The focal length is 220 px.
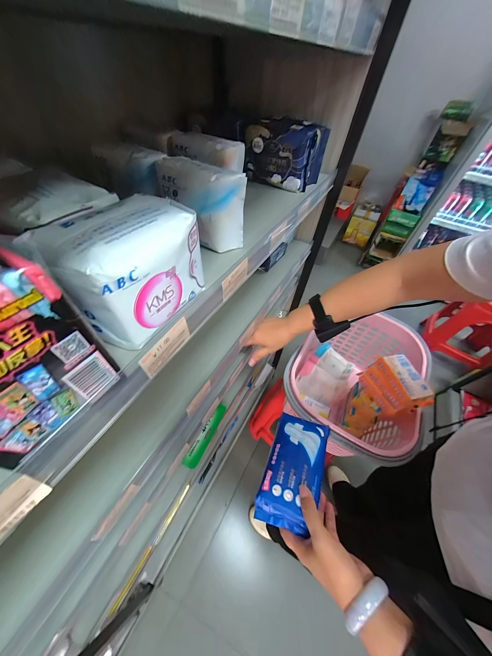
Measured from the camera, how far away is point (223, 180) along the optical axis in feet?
0.76

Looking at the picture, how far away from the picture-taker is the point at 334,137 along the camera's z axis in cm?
47.2

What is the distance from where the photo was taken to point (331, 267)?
82.63 inches

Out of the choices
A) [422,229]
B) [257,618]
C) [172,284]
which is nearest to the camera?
[172,284]

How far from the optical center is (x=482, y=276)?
0.26 m

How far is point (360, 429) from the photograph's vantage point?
2.102ft

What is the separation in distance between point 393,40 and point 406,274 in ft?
1.35

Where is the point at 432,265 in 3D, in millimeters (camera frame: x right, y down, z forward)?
(264, -88, 313)

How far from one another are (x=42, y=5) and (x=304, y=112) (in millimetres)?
437

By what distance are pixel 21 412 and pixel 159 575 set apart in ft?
3.20

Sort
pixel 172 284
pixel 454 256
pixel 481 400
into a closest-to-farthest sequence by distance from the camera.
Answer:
pixel 172 284 < pixel 454 256 < pixel 481 400

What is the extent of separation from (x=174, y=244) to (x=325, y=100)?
528 mm

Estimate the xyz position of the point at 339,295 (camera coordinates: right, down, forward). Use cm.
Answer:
(16.5, -5.8, 39.1)

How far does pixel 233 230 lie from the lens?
0.28 m

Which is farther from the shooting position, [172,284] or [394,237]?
[394,237]

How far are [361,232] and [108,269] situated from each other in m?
2.55

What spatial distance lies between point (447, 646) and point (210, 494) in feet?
2.83

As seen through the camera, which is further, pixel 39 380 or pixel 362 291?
pixel 362 291

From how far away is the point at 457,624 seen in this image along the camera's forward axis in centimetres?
22.6

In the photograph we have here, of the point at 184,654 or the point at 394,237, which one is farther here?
the point at 394,237

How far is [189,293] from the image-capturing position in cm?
21.9

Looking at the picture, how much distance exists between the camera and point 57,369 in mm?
125

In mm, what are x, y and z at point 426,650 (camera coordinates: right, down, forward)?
(167, 297, 209)
